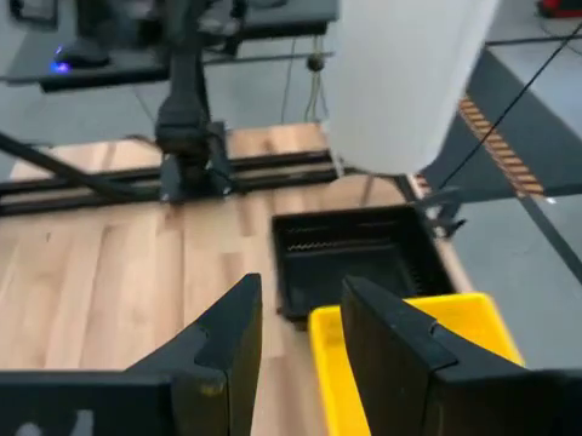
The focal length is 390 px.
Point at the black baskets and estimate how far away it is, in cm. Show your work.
Position in the image: (355, 260)
Endpoints: (277, 271), (431, 241)
Apparent size = √((431 − 277)² + (271 − 241)²) = 157 px
Actual size ≈ 23.6 cm
Distance from the camera = focal length × actual size / apparent size = 390 × 23.6 / 157 = 58.6 cm
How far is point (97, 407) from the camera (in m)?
0.034
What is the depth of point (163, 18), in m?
0.343
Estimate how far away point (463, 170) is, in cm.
211.6
